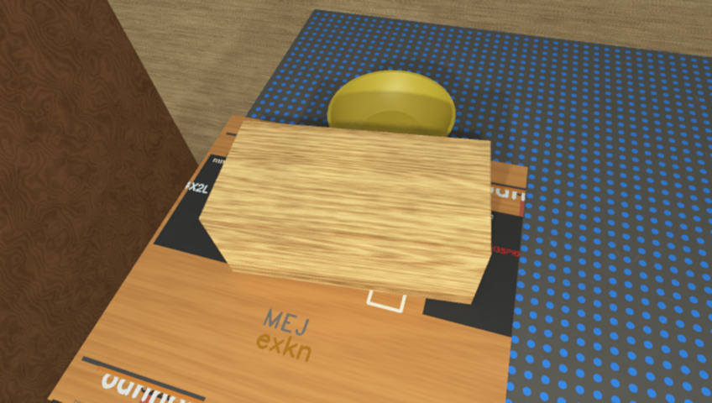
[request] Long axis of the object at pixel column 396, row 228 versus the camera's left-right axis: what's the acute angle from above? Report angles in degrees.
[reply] 10
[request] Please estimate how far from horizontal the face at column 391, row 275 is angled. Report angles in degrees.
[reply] 90
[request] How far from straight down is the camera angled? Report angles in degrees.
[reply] 36
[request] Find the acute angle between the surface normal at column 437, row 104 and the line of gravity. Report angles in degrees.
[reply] 55
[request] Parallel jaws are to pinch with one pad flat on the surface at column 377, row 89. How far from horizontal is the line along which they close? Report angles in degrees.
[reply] 37
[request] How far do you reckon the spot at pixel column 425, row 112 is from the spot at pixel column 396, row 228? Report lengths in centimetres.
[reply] 19
